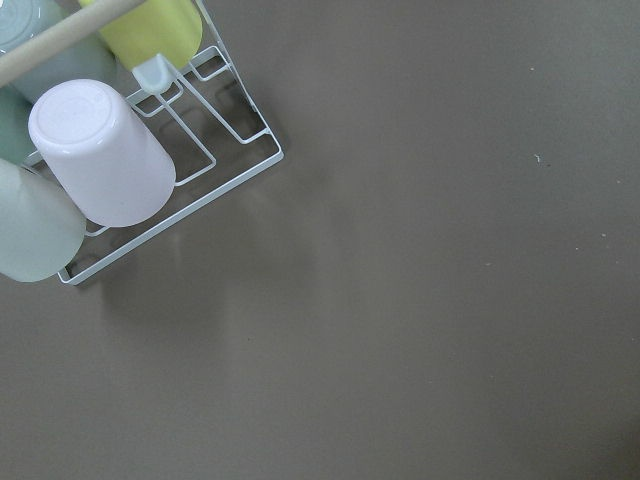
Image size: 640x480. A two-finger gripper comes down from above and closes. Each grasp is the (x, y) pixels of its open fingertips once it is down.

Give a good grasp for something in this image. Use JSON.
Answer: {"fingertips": [[170, 208], [181, 232]]}

